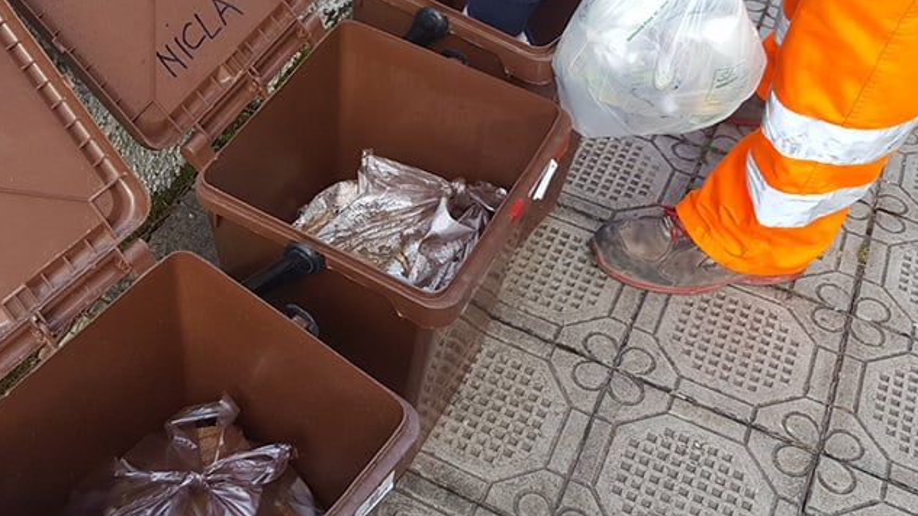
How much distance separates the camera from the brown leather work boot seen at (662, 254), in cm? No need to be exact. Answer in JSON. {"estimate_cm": 143}
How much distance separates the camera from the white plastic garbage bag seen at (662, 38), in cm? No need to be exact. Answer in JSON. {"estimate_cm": 118}
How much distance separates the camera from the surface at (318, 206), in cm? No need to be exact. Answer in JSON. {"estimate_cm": 133}
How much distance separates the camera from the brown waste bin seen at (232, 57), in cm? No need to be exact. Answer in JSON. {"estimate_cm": 122}
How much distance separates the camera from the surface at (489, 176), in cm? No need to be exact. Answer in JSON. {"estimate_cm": 133}
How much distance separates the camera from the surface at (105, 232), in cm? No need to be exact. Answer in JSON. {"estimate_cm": 105}
